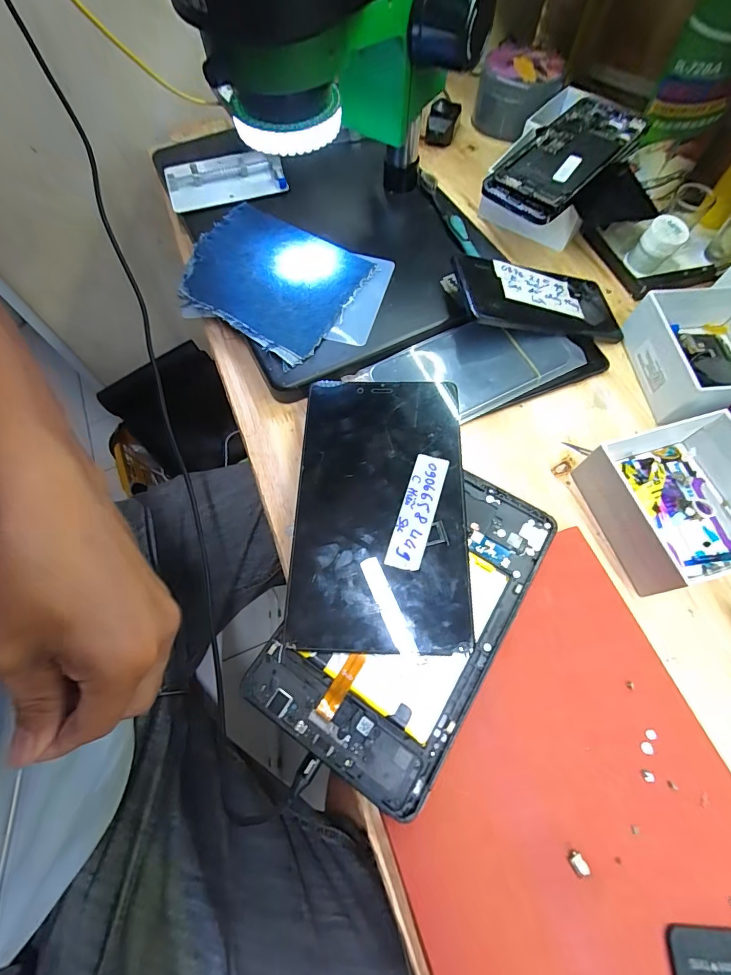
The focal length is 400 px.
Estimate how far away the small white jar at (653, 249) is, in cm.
38.0
